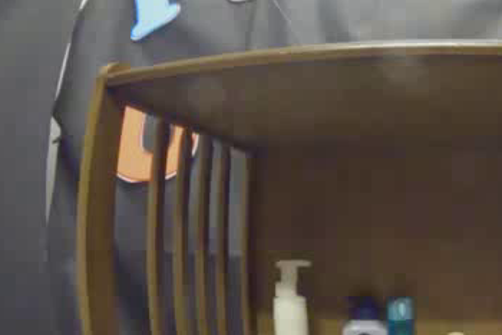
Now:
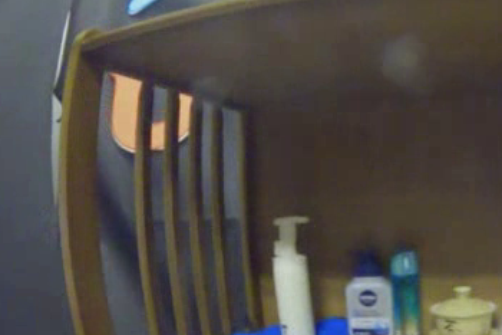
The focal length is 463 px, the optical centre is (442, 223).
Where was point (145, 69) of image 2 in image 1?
[164, 108]
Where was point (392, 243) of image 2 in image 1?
[389, 289]
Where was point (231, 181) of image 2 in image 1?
[234, 221]
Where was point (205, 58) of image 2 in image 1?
[221, 102]
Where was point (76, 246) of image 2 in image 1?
[93, 281]
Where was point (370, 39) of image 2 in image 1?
[387, 97]
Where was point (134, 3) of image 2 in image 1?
[137, 29]
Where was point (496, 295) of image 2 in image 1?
out of view
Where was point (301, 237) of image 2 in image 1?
[302, 280]
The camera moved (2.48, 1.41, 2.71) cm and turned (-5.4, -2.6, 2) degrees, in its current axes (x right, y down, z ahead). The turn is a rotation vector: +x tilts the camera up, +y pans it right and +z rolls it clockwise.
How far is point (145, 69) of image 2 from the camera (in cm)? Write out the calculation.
Same point in image 1: (164, 108)
Lens distortion: too large to triangulate
Depth ~ 35.6 cm
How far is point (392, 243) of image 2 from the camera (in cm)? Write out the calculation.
Same point in image 1: (389, 289)
Lens distortion: too large to triangulate
Depth ~ 61.3 cm
